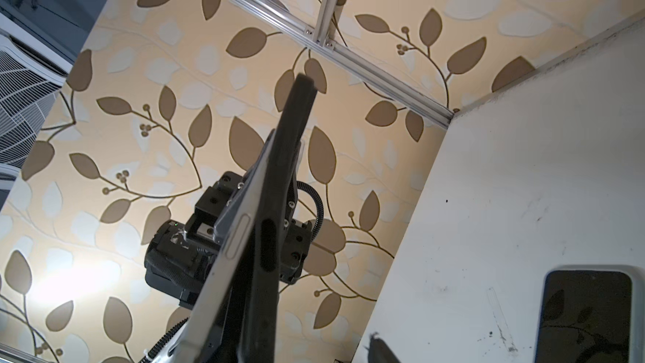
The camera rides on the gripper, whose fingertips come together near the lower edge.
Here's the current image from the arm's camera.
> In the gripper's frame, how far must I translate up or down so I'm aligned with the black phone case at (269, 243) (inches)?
up 1.6 inches
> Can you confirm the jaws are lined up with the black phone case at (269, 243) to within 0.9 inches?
no
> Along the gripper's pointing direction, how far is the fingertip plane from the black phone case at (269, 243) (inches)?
about 0.5 inches
